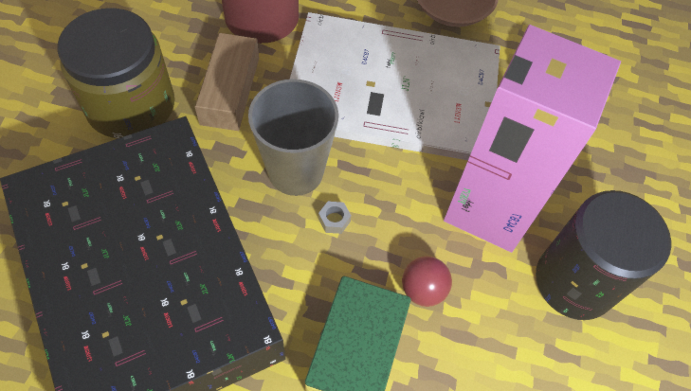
From the camera's viewpoint, is the box at pixel x=531, y=135 closer in than the nut at pixel x=337, y=209? Write 1 for yes and 0 for no.
1

Now find how far the nut at pixel x=337, y=209 is from the box at pixel x=531, y=135. In centimetres, please.
21.0 centimeters.

Can you estimate how far the surface at x=362, y=286 is from the sponge at pixel x=357, y=346? In centimetres, please.
5.0 centimeters.

what depth is the sponge at pixel x=357, y=346 at
In centimetres, please.
51.2 centimeters.

So how far away from us is the surface at x=643, y=260 in this picture? In centimetres, please.
47.8 centimeters.

Given the surface at x=655, y=342 and the surface at x=609, y=242, return the one farther from the camera.
The surface at x=655, y=342.

